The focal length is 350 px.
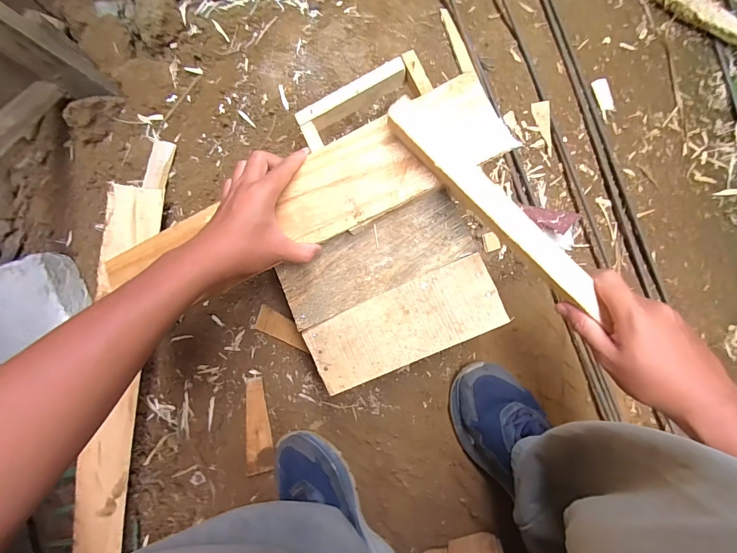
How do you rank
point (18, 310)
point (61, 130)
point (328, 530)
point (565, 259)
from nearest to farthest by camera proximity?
point (565, 259), point (328, 530), point (18, 310), point (61, 130)

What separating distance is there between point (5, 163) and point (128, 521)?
2.264 feet

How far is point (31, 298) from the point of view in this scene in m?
0.583

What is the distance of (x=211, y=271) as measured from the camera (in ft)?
1.035

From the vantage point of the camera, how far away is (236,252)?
1.086 feet

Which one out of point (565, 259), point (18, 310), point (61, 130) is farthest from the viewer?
point (61, 130)

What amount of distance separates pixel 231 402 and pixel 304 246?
14.21 inches

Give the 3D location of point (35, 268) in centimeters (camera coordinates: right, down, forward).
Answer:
(-54.6, -1.4, 58.1)

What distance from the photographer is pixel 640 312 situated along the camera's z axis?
0.996ft

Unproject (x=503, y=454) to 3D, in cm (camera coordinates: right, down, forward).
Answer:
(16.6, 21.8, 43.5)

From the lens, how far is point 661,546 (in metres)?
0.138

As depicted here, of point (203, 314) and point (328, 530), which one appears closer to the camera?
point (328, 530)

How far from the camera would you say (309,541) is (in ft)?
1.354

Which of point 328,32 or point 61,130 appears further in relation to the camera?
point 61,130

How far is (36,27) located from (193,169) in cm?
26.8

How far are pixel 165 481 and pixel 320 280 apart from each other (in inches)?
19.98

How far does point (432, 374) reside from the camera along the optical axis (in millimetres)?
500

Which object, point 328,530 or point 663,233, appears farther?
point 663,233

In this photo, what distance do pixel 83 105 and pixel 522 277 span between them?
750 mm

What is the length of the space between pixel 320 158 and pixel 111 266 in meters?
0.277

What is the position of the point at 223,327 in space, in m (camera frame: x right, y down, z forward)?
(-0.245, 0.086, 0.597)

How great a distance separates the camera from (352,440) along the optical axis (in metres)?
0.556

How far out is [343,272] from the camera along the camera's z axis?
43.0cm
